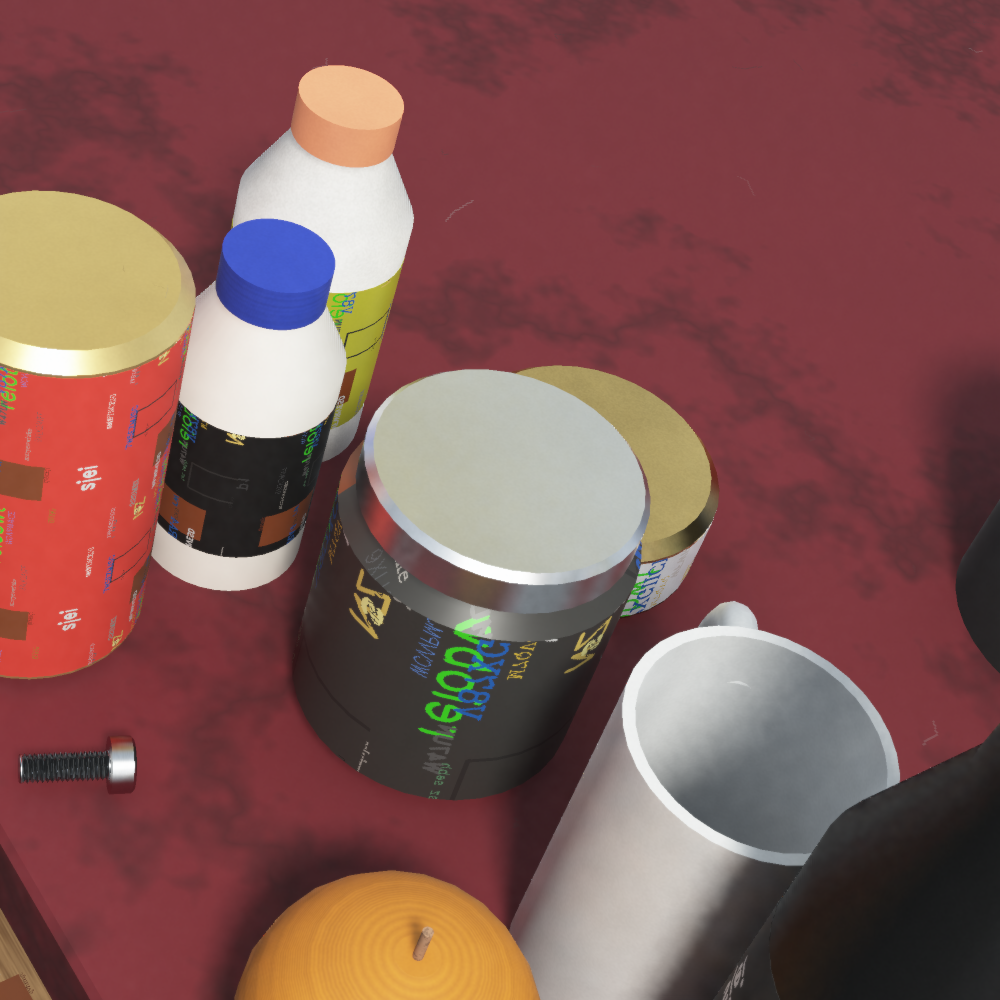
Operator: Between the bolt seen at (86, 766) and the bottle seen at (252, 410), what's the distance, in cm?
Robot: approx. 10.3 centimeters
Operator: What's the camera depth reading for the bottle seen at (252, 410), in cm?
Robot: approx. 49.6 centimeters
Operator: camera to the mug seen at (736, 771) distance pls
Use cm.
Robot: approx. 47.5 centimeters
